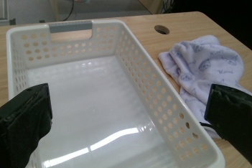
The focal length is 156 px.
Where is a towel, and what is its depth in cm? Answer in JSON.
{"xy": [207, 62], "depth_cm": 31.5}
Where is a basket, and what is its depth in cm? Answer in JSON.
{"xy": [13, 54], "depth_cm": 23.5}
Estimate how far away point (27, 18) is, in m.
1.500
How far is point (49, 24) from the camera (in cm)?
27.1
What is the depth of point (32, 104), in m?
0.070
